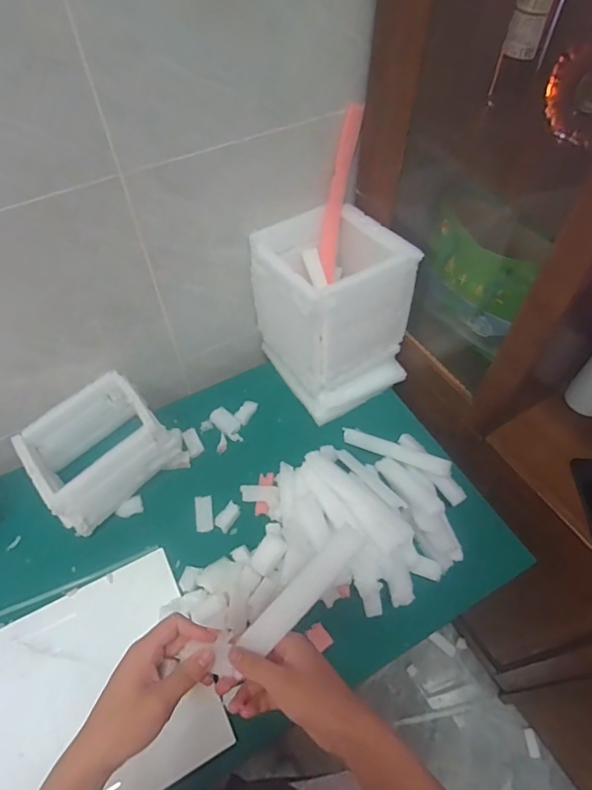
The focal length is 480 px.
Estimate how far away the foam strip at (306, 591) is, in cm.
45.3
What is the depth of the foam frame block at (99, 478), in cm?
85.0
